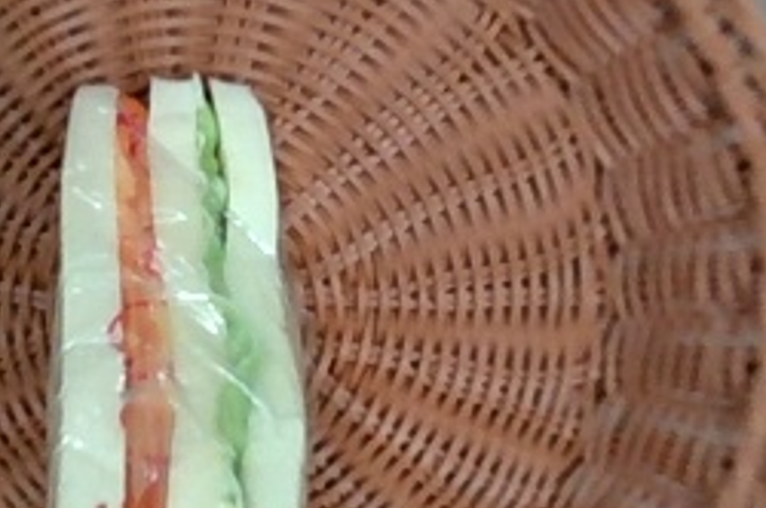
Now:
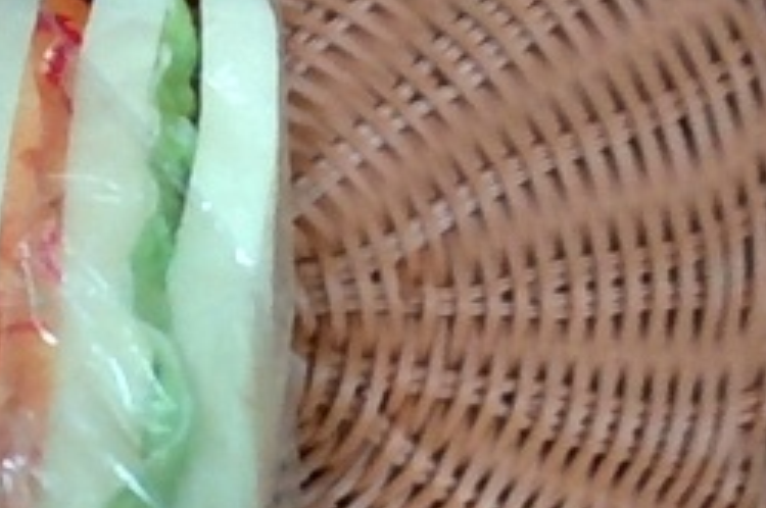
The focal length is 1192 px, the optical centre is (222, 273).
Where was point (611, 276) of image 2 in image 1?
[484, 282]
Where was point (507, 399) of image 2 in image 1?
[414, 365]
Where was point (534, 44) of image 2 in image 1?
[431, 127]
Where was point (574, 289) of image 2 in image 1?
[459, 290]
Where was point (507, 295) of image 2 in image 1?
[414, 294]
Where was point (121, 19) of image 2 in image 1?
[169, 113]
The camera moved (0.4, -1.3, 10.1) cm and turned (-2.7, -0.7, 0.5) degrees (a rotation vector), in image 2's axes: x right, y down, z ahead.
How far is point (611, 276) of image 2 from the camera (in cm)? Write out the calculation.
In image 1: (484, 282)
Lens distortion: small
With the camera's turn undone = (484, 282) rotated by (2.7, 0.7, -0.5) degrees = (499, 223)
Parallax in x = 499 − 611 = -112 px
Pixels from centre = 499 − 222 = 277 px
Depth = (focal length × move right − pixels from centre × move ahead) ÷ parallax = (1192 × 0.4 − 277 × 10.1) ÷ (-112) = (476.8 − 2797.7) ÷ (-112) = -2320.9 ÷ (-112) = 20.7 cm
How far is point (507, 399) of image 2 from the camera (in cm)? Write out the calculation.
In image 1: (414, 365)
Lens distortion: small
With the camera's turn undone = (414, 365) rotated by (2.7, 0.7, -0.5) degrees = (429, 307)
Parallax in y = 307 − 399 = -92 px
Pixels from centre = 307 − 273 = 34 px
Depth = (focal length × move down − pixels from centre × move ahead) ÷ parallax = (1192 × (-1.3) − 34 × 10.1) ÷ (-92) = (-1549.6 − 343.4) ÷ (-92) = -1893 ÷ (-92) = 20.6 cm
